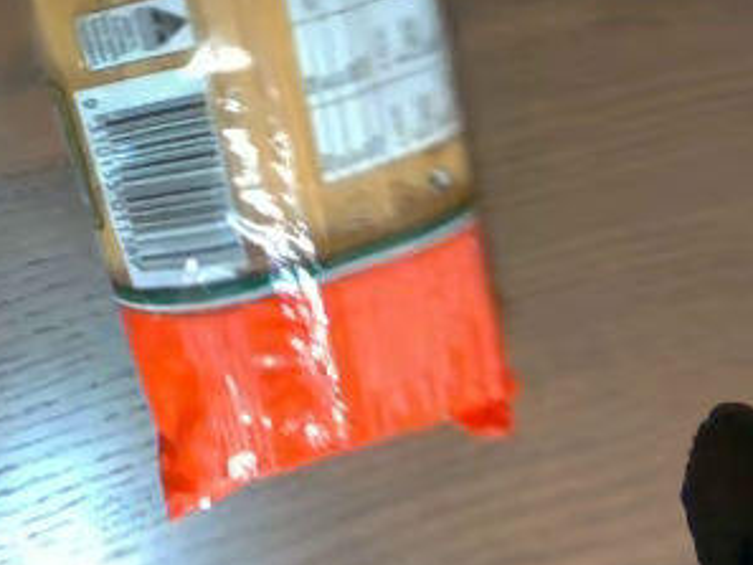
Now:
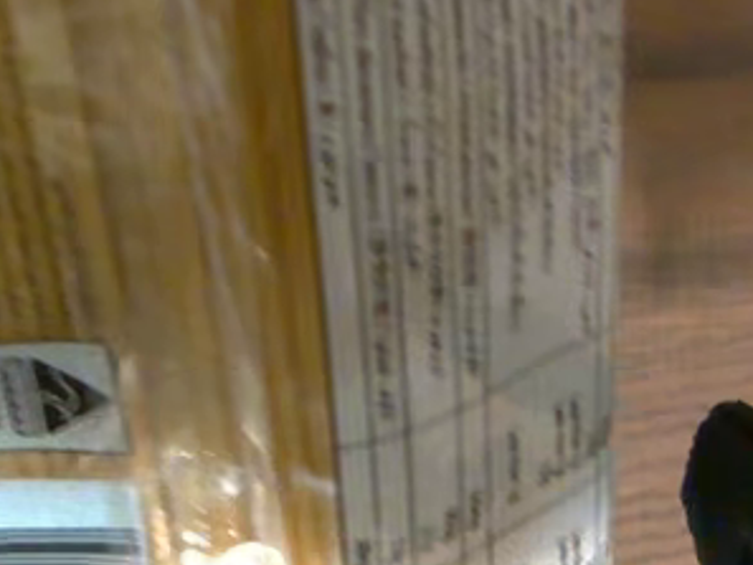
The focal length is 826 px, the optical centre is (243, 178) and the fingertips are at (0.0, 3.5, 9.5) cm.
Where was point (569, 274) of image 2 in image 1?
out of view
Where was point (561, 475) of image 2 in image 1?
[410, 59]
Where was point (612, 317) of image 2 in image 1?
out of view
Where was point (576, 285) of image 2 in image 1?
out of view
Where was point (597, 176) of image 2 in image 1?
out of view
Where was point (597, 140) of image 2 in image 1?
out of view
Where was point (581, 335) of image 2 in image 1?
out of view
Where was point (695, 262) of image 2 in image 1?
out of view
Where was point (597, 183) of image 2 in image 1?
out of view
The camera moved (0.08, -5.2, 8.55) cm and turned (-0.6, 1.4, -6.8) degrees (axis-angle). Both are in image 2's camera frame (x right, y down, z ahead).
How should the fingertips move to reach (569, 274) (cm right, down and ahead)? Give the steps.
Same point in image 1: out of view, so can't triangulate
Depth by eye ~ 7.6 cm
Right of the camera = (x - centre x) * depth / focal length = (569 - 243) * 7.6 / 826 = 3.0 cm
Down from the camera = (y - centre y) * depth / focal length = (274 - 178) * 7.6 / 826 = 0.9 cm
Offset = (right, down, depth) - fingertips = (3.0, 0.9, 7.6) - (0.0, 3.5, 9.5) = (3.0, -2.6, -1.9) cm
Between the fingers? no
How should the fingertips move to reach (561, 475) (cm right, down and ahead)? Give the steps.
Same point in image 1: (410, 59)
Lens distortion: small
Without the rotation = (410, 59) rotated by (0.6, -1.4, 6.8) degrees = (403, 70)
Parallax in y = 70 - 475 = -405 px
Pixels from centre = 70 - 178 = -108 px
Depth = (focal length * move down - pixels from centre * move ahead) / parallax = (826 * (-5.2) - (-108) * 8.55) / (-405) = (-4295.2 - (-923.4)) / (-405) = -3371.8 / (-405) = 8.3 cm
Right of the camera = (x - centre x) * depth / focal length = (561 - 243) * 8.3 / 826 = 3.2 cm
Down from the camera = (y - centre y) * depth / focal length = (475 - 178) * 8.3 / 826 = 3.0 cm
Offset = (right, down, depth) - fingertips = (3.2, 3.0, 8.3) - (0.0, 3.5, 9.5) = (3.2, -0.5, -1.2) cm
Between the fingers? maybe
